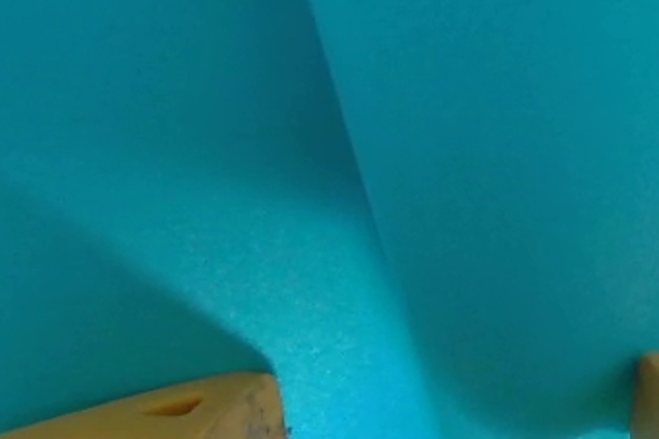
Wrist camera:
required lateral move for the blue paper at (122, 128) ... Left.
